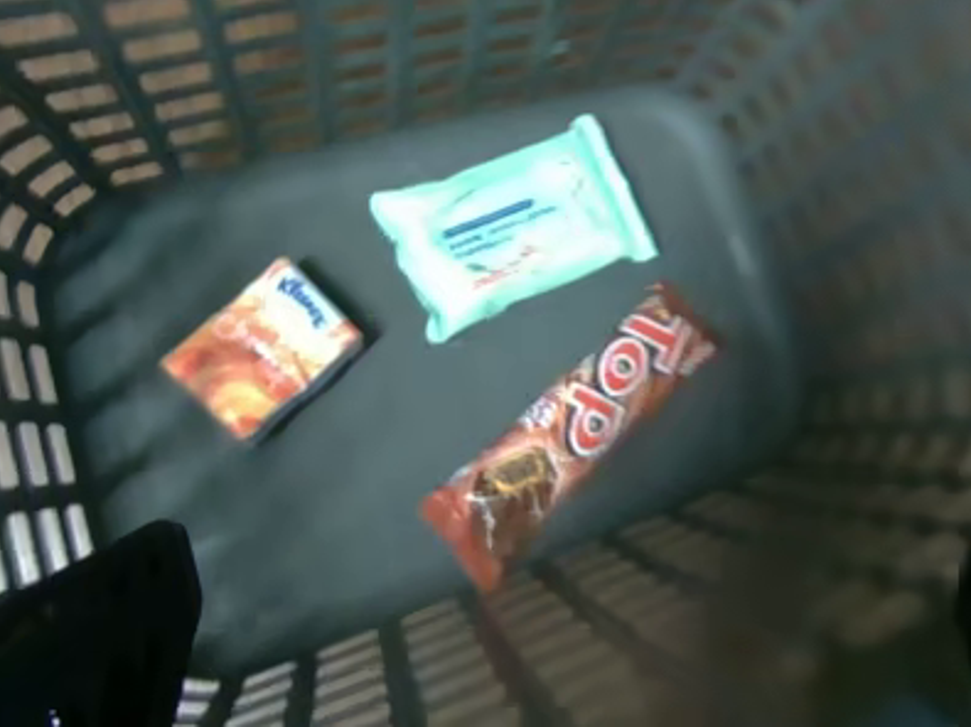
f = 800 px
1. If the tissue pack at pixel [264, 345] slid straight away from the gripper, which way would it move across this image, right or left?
Left.
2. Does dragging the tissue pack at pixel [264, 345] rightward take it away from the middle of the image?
No.
